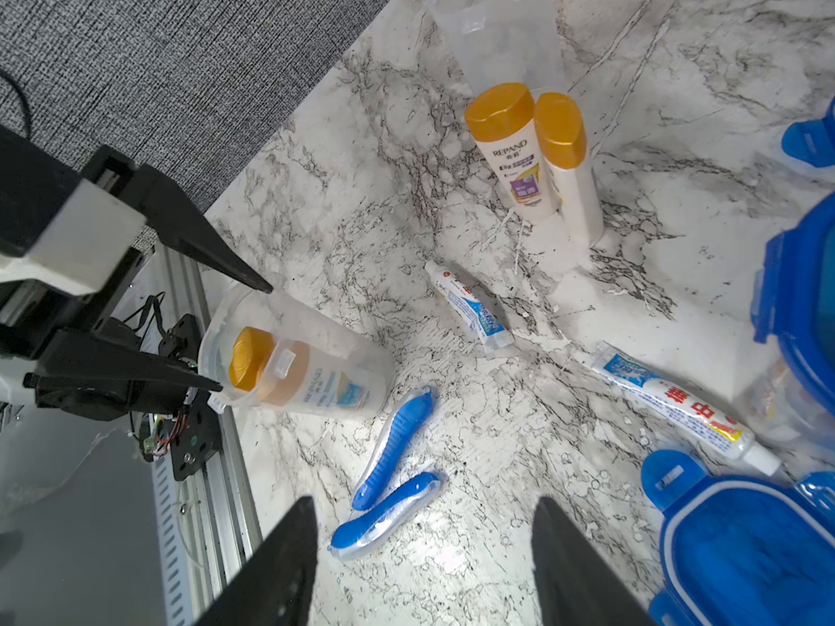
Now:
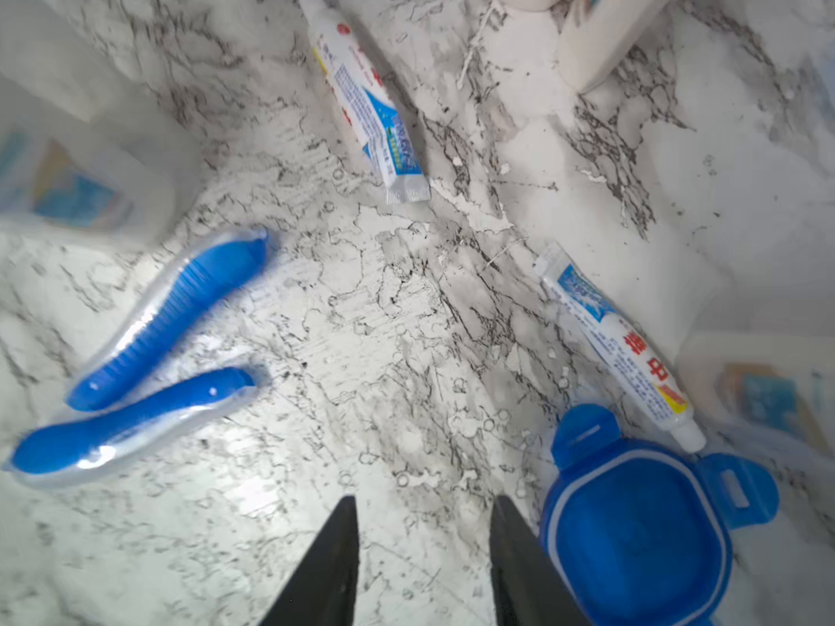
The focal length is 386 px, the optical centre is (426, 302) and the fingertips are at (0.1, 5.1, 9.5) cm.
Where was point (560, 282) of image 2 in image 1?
[606, 368]
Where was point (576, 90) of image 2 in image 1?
[587, 246]
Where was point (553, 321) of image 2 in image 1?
[621, 396]
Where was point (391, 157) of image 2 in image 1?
[482, 327]
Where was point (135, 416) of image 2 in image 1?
[382, 509]
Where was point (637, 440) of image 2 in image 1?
[725, 475]
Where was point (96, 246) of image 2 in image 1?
[355, 418]
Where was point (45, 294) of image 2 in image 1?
[337, 451]
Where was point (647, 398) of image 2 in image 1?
[706, 435]
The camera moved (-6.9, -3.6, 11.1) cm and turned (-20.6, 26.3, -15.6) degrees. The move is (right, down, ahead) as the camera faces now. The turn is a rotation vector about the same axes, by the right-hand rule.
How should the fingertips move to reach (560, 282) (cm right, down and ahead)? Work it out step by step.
Match in image 1: (606, 368)
Lens distortion: small
Without the rotation = (606, 368) rotated by (20.6, -26.3, 15.6) degrees = (414, 246)
Parallax in x = 414 − 560 = -146 px
Pixels from centre = 414 − 426 = -12 px
Depth = (focal length × move right − pixels from centre × move ahead) / parallax = (386 × (-6.9) − (-12) × 11.1) / (-146) = (-2663.4 − (-133.2)) / (-146) = -2530.2 / (-146) = 17.3 cm
Right of the camera = (x − centre x) × depth / focal length = (560 − 426) × 17.3 / 386 = 6.0 cm
Down from the camera = (y − centre y) × depth / focal length = (282 − 302) × 17.3 / 386 = -0.9 cm
Offset = (right, down, depth) − fingertips = (6.0, -0.9, 17.3) − (0.1, 5.1, 9.5) = (5.9, -6.0, 7.8) cm
Is that point where the fingertips would close? no
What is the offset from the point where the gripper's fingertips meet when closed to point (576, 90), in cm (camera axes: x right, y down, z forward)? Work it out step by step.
Match in image 1: (587, 246)
Lens distortion: small
Without the rotation = (587, 246) rotated by (20.6, -26.3, 15.6) degrees = (437, 126)
Parallax in x = 437 − 576 = -139 px
Pixels from centre = 437 − 426 = 11 px
Depth = (focal length × move right − pixels from centre × move ahead) / parallax = (386 × (-6.9) − 11 × 11.1) / (-139) = (-2663.4 − 122.1) / (-139) = -2785.5 / (-139) = 20.0 cm
Right of the camera ≈ 7.8 cm
Down from the camera ≈ -10.2 cm
Offset = (right, down, depth) − fingertips = (7.8, -10.2, 20.0) − (0.1, 5.1, 9.5) = (7.7, -15.3, 10.5) cm
Is that point where the fingertips would close? no
